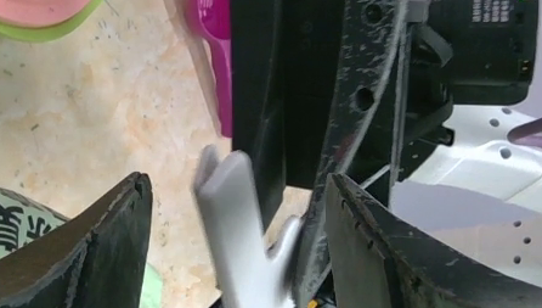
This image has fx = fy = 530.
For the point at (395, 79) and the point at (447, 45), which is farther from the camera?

the point at (447, 45)

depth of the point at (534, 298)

70 millimeters

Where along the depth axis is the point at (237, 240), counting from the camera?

155 millimeters

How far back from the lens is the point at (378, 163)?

232 millimeters

